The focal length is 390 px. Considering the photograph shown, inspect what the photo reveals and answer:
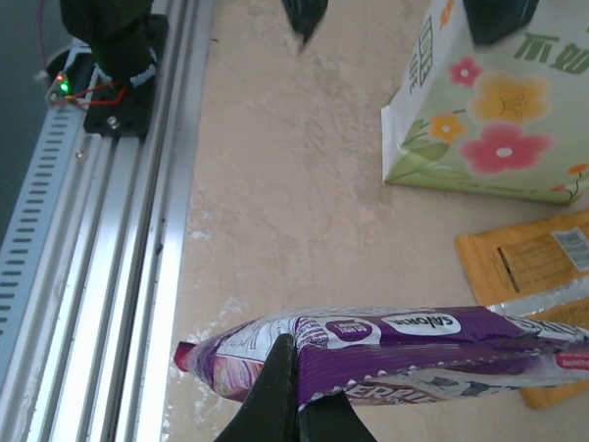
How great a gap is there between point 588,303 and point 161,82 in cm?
50.3

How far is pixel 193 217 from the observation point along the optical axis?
393 mm

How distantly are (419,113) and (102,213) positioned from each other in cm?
32.4

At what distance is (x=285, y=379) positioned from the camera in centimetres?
6.9

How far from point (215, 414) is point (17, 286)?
0.221m

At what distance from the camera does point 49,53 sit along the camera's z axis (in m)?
0.493

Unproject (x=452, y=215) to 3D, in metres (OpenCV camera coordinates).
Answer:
(0.166, -0.006, 0.405)

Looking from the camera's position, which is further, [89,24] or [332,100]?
[332,100]

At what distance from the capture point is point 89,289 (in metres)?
0.357

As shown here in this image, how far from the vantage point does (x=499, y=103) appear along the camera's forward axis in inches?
11.17

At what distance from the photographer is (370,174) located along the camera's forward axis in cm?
42.4

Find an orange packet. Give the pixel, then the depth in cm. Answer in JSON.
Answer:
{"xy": [540, 261], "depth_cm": 36.3}

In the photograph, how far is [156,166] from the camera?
0.426 m

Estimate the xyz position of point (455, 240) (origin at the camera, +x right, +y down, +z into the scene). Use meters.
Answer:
(0.162, 0.020, 0.390)

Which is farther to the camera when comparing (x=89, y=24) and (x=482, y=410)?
(x=89, y=24)

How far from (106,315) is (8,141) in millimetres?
243

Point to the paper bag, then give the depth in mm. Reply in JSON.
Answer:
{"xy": [491, 138], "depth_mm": 316}

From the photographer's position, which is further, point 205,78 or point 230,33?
point 230,33

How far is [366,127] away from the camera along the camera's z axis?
1.486ft
